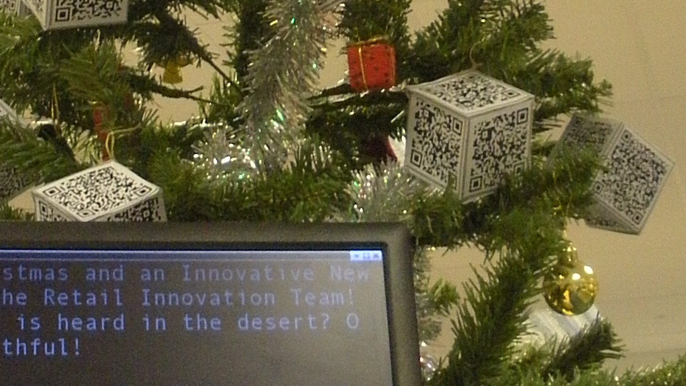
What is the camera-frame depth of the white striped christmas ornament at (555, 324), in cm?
136.0
